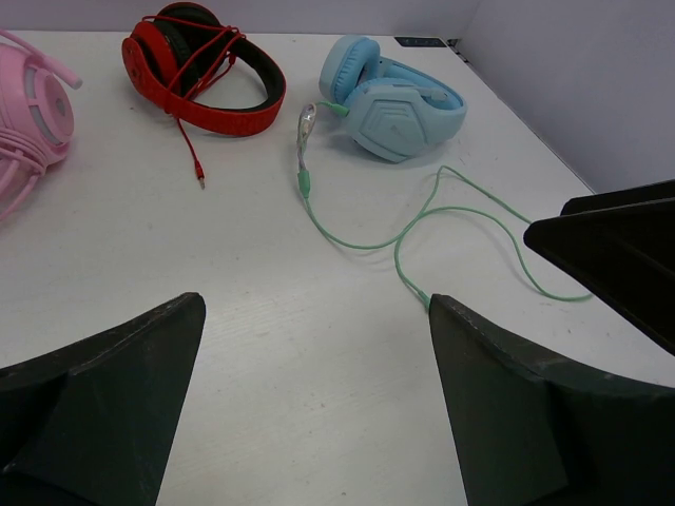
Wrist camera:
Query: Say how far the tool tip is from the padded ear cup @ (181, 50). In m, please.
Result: 0.416 metres.
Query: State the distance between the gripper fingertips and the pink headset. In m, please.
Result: 0.349 metres.
